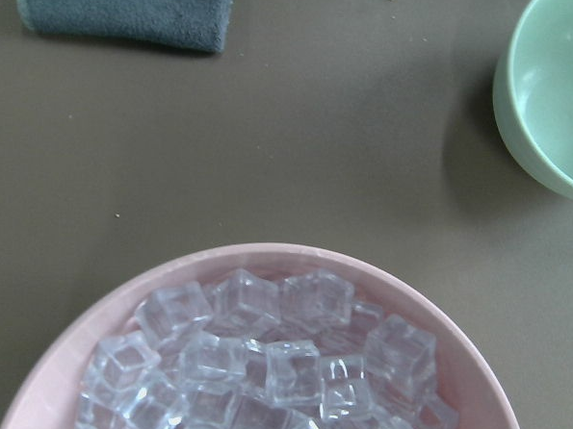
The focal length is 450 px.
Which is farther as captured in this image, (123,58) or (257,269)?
(123,58)

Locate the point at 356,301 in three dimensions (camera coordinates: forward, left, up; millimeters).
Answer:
(195, -31, -38)

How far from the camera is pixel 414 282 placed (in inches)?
10.50

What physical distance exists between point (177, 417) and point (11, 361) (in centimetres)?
12.4

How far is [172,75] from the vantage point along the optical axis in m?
0.28

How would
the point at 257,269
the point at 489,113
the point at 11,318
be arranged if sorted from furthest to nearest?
the point at 489,113 > the point at 11,318 > the point at 257,269

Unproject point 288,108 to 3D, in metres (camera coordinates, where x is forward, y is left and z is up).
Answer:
(0.277, -0.001, 0.066)

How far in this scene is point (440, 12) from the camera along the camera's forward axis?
28.6 centimetres

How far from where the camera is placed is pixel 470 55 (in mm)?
284

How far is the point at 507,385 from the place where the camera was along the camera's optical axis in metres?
0.26

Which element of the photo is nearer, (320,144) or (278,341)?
(278,341)

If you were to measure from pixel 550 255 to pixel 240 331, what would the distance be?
7.75 inches

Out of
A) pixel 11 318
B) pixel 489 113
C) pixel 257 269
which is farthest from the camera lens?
pixel 489 113

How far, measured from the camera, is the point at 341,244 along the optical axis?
26.8 centimetres

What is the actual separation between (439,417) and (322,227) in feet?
0.39

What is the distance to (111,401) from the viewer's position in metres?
0.19

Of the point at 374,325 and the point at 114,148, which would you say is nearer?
the point at 374,325

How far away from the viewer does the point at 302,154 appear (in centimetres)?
27.4

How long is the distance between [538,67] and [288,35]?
15.6 cm

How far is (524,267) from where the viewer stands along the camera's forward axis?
10.59 inches

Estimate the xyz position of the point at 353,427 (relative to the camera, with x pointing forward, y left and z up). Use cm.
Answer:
(20.5, -3.1, -9.9)

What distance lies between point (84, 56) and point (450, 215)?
24.6 centimetres

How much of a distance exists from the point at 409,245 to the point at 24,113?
248 millimetres
